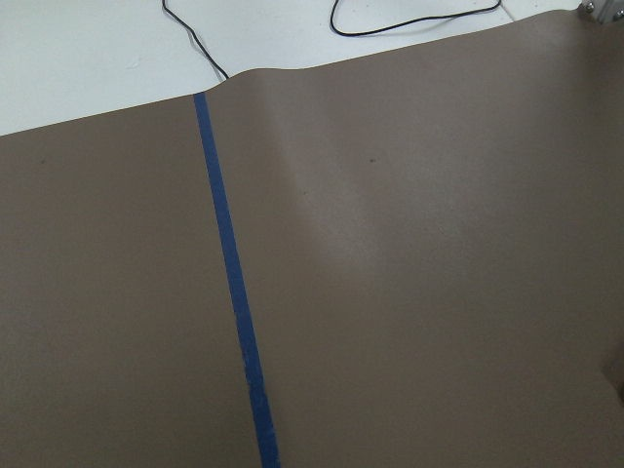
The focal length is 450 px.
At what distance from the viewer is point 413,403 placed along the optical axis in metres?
0.260

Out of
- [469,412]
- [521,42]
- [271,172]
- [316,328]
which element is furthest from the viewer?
[521,42]

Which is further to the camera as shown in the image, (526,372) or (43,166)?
(43,166)

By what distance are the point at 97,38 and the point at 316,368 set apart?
0.562m

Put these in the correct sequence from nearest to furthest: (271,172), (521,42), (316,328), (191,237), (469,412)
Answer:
(469,412) → (316,328) → (191,237) → (271,172) → (521,42)

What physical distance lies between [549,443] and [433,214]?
6.15 inches

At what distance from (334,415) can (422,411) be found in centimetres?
5.0

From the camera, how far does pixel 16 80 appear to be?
57.2cm

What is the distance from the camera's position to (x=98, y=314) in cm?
29.6

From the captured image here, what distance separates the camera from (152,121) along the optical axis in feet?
1.252

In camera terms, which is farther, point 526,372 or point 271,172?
point 271,172

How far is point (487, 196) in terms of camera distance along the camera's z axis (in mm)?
328

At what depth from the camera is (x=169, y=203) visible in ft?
1.109

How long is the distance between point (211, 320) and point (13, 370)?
0.409 ft

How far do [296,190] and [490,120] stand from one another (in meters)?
0.168

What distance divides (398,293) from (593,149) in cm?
19.7

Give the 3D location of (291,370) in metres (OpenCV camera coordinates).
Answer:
(-0.013, 0.081, 0.272)

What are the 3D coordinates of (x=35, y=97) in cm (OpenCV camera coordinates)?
(-34.0, -17.2, 55.4)

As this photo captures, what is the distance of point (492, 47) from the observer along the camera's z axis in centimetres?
40.8

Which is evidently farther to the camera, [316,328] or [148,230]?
[148,230]

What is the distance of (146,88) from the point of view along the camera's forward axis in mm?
553

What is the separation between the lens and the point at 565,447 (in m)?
0.245

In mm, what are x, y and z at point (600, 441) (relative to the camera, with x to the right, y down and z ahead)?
(157, 111, 245)
